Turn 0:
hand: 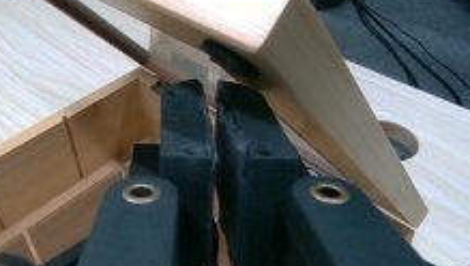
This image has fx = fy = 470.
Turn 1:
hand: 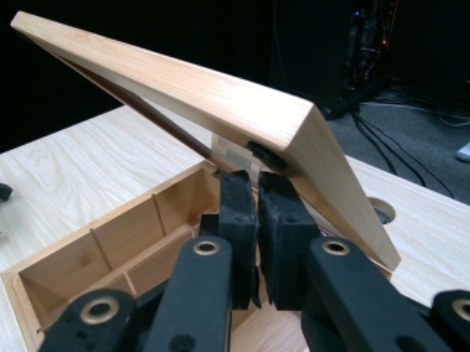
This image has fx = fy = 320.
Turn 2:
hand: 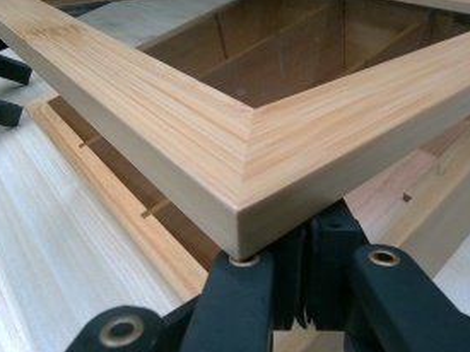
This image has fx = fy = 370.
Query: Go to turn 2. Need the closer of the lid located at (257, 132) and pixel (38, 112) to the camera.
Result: the lid located at (257, 132)
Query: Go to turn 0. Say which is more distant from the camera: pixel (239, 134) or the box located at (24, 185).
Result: the box located at (24, 185)
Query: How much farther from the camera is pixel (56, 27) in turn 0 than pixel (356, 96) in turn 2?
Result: 48.6 centimeters
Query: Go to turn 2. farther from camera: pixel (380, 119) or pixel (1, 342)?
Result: pixel (1, 342)
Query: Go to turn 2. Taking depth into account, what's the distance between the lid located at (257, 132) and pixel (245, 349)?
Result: about 4.6 centimeters
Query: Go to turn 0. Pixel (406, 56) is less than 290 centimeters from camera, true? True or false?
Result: true
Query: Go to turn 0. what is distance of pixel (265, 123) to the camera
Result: about 8.6 centimeters
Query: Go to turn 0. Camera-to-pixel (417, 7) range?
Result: about 198.0 centimeters
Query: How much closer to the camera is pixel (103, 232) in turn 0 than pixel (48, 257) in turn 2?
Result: 19.1 centimeters
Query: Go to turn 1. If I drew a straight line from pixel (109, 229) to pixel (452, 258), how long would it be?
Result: about 35.9 centimeters
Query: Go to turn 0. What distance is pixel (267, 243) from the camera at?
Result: about 8.1 centimeters
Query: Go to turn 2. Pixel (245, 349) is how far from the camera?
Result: about 5.0 centimeters
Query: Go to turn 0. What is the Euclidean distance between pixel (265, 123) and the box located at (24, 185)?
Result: about 29.1 centimeters
